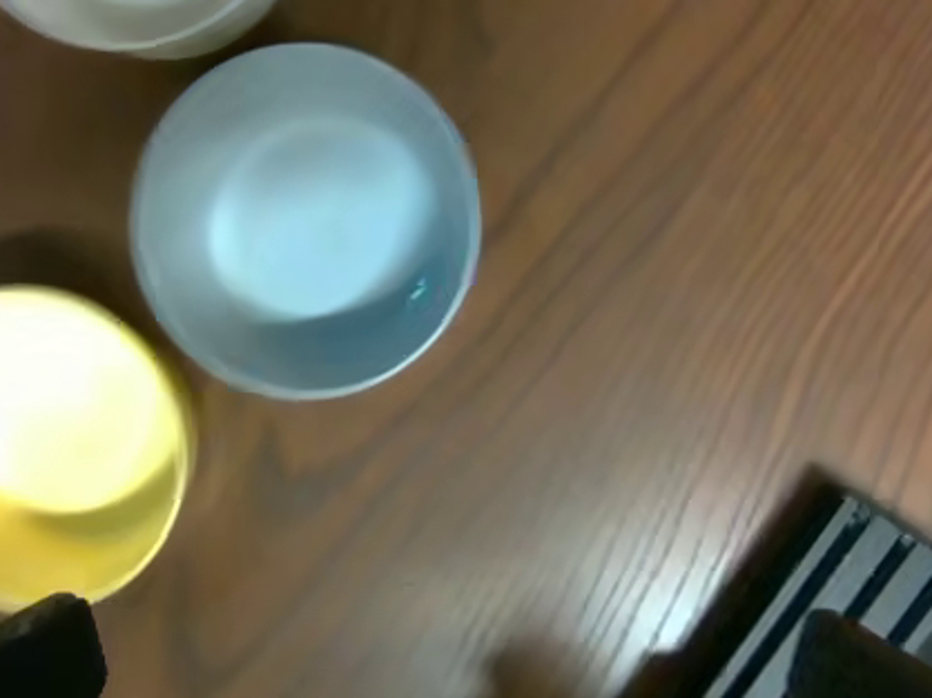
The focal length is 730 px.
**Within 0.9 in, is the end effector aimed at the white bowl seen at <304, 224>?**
no

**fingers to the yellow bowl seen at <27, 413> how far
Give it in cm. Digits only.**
27.2

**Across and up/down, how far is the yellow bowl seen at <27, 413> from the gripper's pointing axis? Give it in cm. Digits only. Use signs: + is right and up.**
-17.3, -6.1

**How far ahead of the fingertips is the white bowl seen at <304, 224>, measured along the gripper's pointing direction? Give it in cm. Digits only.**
22.1

